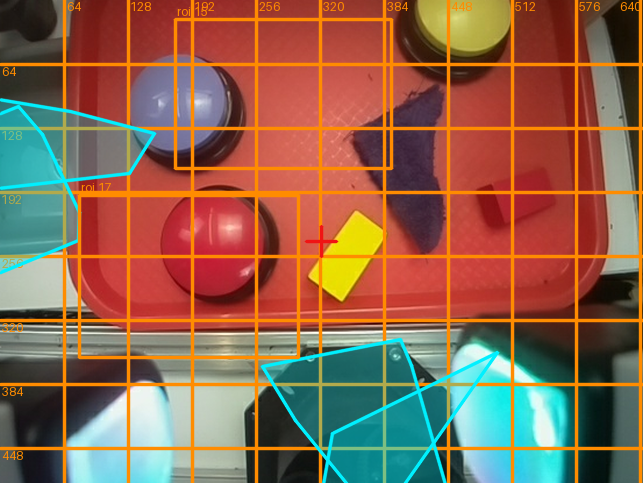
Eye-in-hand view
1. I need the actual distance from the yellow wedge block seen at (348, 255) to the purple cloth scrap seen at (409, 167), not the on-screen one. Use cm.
8.2
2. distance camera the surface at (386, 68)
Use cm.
30.3
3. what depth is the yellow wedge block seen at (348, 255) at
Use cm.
28.0
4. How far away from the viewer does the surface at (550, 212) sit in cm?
29.9
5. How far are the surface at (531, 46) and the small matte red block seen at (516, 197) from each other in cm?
13.2
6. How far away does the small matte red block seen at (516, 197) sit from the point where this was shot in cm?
28.5
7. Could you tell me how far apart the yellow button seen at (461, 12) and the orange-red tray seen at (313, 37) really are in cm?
11.4
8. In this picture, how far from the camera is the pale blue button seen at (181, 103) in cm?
26.6
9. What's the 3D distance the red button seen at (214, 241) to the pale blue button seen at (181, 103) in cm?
10.2
